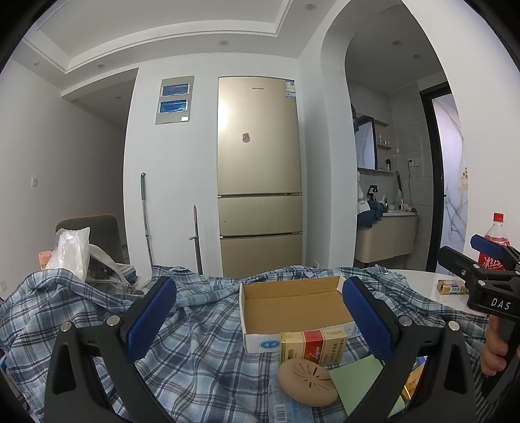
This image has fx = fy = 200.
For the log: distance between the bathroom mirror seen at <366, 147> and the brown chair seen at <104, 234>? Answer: 242.0 centimetres.
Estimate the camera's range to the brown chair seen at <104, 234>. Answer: 69.4 centimetres.
